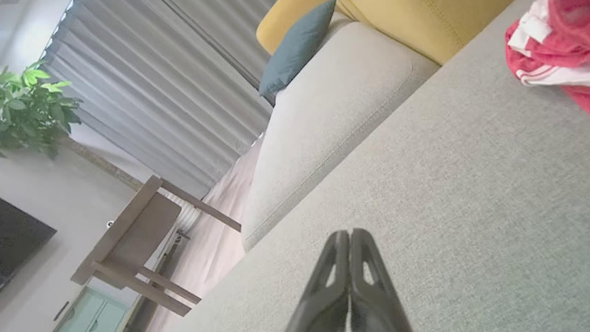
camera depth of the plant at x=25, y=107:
3.27 m
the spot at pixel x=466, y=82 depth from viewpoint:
0.34 m
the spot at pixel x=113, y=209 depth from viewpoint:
3.55 m
